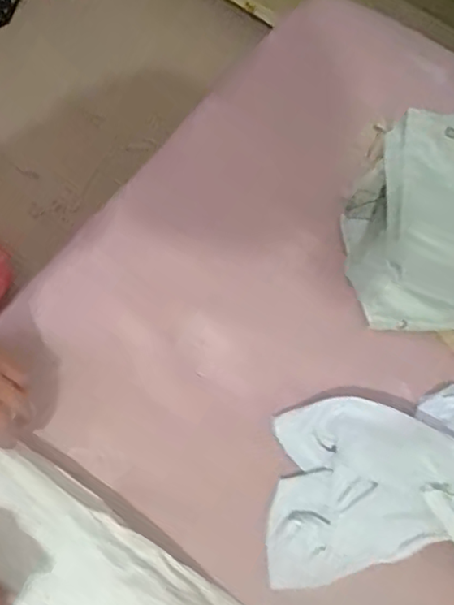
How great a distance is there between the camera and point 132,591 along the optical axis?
1.804 ft

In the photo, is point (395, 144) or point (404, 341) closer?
point (404, 341)

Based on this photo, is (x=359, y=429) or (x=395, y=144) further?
(x=395, y=144)

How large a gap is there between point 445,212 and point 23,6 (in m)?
1.475

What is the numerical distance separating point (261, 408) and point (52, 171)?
1.082 m

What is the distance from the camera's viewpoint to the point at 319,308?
2.374 ft

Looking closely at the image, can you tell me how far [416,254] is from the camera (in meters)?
0.727

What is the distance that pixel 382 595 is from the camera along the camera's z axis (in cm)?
61.9

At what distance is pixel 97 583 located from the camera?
55.6cm

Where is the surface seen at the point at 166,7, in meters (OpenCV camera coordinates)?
(-0.181, -0.876, 1.739)

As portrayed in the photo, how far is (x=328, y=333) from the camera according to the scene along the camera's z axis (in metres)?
0.712

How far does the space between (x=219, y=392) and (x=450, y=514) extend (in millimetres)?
261

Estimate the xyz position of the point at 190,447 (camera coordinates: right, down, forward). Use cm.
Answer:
(-4.2, 16.2, 66.1)

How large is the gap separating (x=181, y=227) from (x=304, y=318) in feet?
0.646

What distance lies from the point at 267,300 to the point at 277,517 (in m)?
0.248

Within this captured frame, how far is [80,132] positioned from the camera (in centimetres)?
158.0

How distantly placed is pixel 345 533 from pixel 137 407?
255 millimetres

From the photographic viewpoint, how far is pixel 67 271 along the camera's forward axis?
0.707 meters

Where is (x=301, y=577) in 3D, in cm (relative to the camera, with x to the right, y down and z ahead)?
(7.4, 28.0, 61.9)

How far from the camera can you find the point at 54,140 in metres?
1.561

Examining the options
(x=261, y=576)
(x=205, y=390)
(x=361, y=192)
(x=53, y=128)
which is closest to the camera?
(x=261, y=576)

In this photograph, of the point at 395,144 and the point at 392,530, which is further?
the point at 395,144

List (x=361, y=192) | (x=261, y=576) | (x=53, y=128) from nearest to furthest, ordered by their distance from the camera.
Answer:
(x=261, y=576)
(x=361, y=192)
(x=53, y=128)
